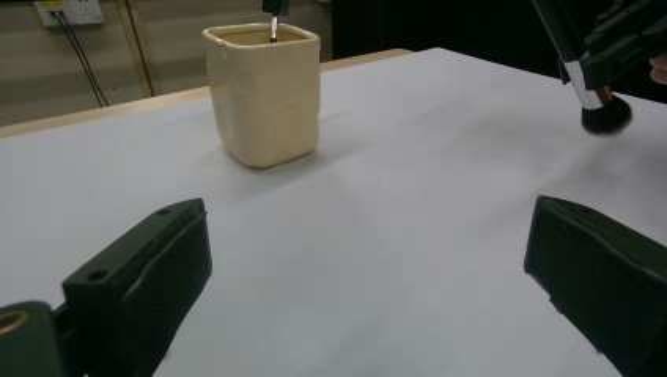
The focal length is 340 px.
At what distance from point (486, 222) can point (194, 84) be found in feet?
5.021

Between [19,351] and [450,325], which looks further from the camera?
[450,325]

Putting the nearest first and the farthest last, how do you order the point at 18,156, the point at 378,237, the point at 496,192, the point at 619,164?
1. the point at 378,237
2. the point at 496,192
3. the point at 18,156
4. the point at 619,164

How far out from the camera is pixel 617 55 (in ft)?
0.798

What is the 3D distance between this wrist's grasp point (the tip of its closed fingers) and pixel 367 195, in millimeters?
175

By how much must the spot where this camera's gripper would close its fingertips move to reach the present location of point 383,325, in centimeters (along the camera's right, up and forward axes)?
(1.8, -6.9, 7.6)

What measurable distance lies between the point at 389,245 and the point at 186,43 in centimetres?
148.4

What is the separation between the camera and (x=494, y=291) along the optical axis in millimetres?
211

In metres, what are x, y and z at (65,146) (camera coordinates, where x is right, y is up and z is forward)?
(-0.267, 0.042, 0.336)

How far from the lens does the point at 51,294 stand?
0.198 metres

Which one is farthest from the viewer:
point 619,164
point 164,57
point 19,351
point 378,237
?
point 164,57

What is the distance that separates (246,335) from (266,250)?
0.063 meters

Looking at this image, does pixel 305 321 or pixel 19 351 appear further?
pixel 305 321

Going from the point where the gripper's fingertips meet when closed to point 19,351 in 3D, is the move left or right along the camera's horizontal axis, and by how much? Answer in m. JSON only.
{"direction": "left", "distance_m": 0.054}

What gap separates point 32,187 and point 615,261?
0.373 metres

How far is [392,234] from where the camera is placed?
25.0cm

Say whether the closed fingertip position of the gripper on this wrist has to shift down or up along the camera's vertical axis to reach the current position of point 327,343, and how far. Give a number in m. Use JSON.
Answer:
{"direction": "down", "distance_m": 0.075}

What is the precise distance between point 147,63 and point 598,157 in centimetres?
149.4

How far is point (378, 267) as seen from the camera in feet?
0.733

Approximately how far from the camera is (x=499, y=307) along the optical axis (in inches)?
7.95

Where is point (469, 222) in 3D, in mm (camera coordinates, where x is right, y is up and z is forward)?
(105, -26, 264)

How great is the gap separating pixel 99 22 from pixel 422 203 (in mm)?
1381

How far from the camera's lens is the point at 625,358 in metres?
0.066

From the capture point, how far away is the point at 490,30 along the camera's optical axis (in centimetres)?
104.1

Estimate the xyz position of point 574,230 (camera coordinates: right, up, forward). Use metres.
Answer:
(0.054, -0.009, 0.077)

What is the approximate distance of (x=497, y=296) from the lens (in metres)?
0.208

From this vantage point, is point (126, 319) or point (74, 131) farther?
point (74, 131)
